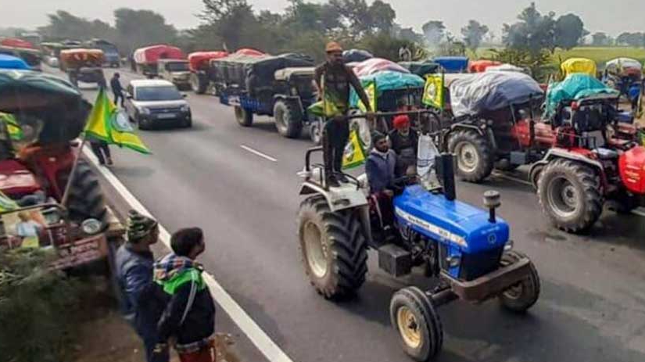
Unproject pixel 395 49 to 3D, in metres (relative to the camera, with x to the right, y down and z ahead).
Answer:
(5.01, -9.02, 35.45)

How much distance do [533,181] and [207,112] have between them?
52.7 feet

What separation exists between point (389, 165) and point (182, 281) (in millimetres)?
2766

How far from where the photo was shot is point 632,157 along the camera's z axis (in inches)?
282

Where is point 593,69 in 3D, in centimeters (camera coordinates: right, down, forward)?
(969, -400, 1818)

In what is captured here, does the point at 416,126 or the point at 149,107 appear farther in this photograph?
the point at 149,107

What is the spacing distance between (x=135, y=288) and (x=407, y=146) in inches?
131

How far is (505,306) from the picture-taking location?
216 inches

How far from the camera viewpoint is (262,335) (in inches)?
208

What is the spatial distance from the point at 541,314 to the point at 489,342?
2.92ft

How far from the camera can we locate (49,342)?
462cm

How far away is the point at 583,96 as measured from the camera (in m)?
8.24

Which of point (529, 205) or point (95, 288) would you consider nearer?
point (95, 288)

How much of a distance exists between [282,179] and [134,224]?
752 cm

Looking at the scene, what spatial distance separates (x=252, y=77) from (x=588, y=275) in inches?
536

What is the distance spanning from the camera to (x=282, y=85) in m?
17.7

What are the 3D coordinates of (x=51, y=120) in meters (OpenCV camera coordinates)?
(-3.40, -0.75, 6.65)

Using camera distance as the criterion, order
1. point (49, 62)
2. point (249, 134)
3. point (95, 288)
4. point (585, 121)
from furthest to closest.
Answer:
1. point (49, 62)
2. point (249, 134)
3. point (585, 121)
4. point (95, 288)

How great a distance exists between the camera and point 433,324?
14.7ft

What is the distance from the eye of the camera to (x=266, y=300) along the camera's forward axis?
6.05 m

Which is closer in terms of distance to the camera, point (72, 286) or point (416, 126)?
point (72, 286)

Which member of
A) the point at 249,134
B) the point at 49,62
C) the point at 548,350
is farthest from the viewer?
the point at 49,62

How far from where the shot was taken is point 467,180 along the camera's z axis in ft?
35.8
